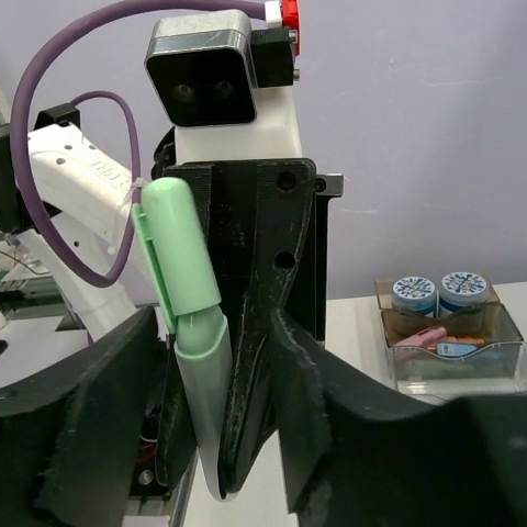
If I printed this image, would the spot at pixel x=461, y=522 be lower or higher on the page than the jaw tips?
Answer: Lower.
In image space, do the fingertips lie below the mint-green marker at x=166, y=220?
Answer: Yes.
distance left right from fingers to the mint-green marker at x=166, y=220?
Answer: 12 millimetres left.
